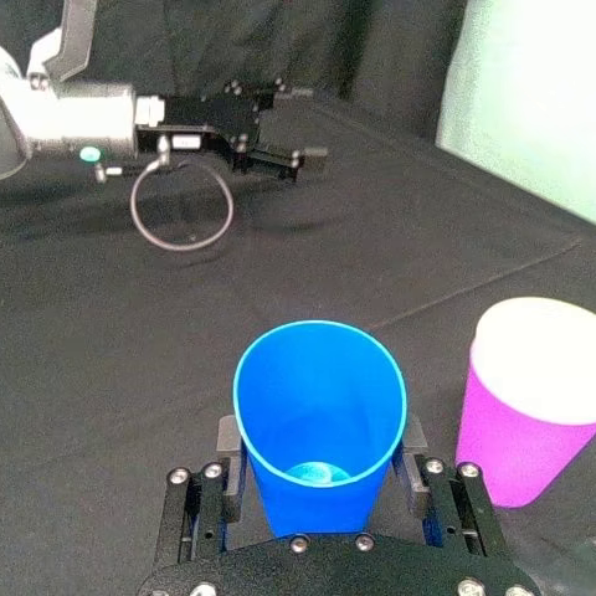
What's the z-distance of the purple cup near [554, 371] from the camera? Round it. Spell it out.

eight inches

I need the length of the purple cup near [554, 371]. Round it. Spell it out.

four inches

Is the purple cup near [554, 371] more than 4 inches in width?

no

